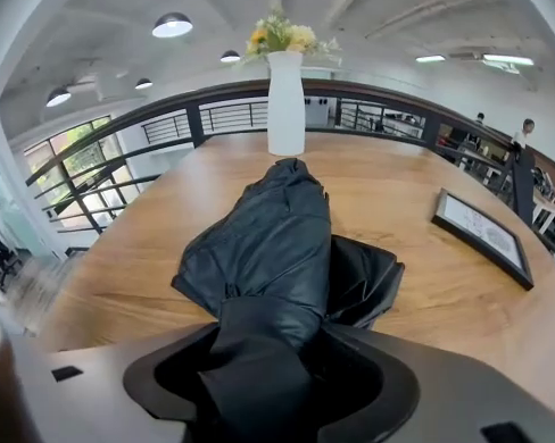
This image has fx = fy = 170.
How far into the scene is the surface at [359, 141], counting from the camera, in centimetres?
58.8 cm from the camera.

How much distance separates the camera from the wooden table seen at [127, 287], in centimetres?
Around 14.6 cm.

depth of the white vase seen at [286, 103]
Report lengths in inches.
It's roughly 13.9 in from the lens.

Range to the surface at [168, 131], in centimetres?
573.2 cm.

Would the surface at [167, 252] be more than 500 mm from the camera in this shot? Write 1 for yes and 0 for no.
0

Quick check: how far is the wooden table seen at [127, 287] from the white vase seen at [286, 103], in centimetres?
I'd say 43.6 cm.

